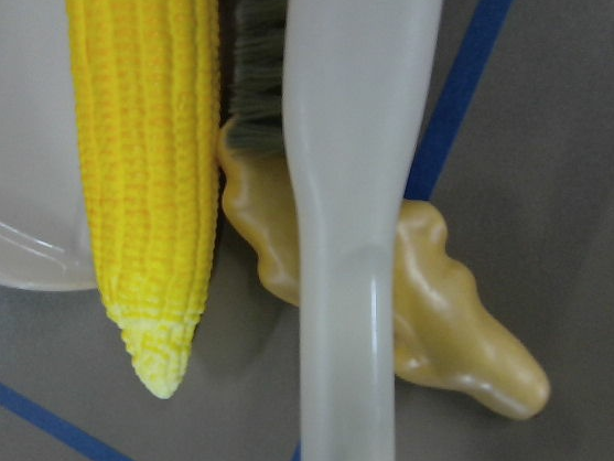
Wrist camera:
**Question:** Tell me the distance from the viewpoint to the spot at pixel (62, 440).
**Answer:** The depth is 22.5 cm.

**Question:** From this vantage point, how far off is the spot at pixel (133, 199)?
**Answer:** About 16.3 cm.

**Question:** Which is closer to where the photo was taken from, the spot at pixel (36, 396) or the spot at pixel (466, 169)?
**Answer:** The spot at pixel (466, 169) is in front.

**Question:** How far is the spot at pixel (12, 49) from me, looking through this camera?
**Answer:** The camera is 21.6 cm from the spot at pixel (12, 49).

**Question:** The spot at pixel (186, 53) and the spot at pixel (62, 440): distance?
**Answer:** About 17.9 cm.

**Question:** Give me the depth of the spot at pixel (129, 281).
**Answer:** It's about 16.6 cm away.

